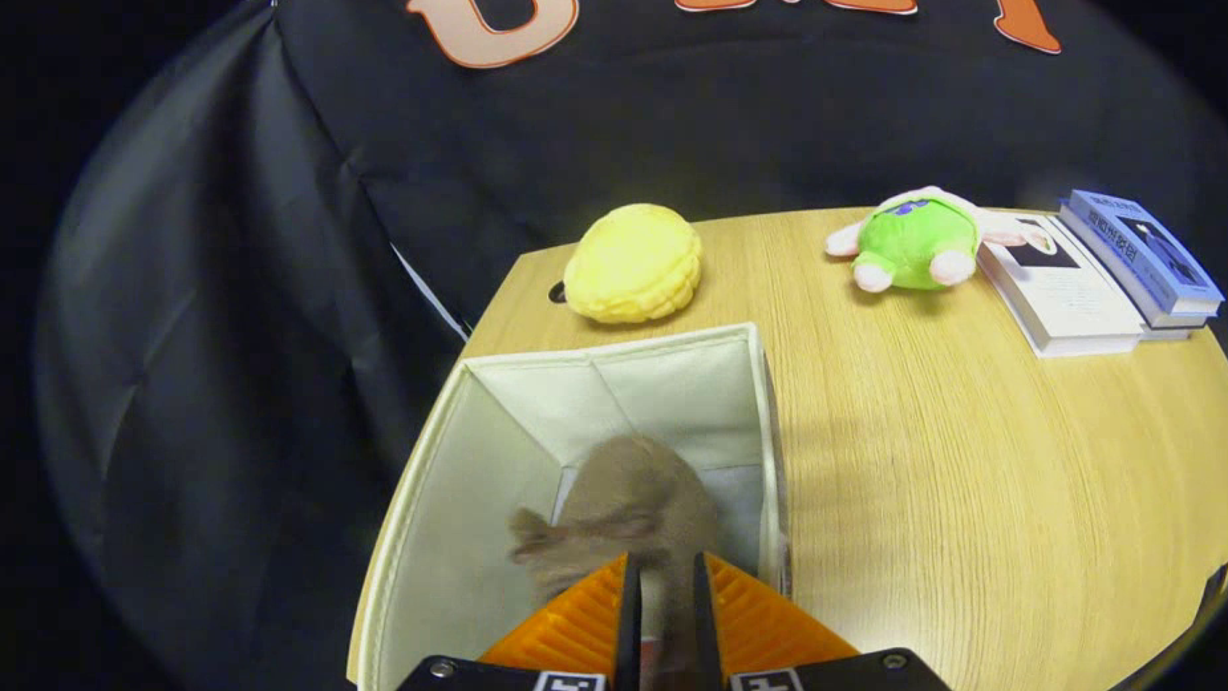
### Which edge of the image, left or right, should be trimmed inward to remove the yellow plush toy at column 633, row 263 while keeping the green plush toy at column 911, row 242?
Left

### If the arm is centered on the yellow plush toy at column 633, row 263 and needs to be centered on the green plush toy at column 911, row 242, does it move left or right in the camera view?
Right

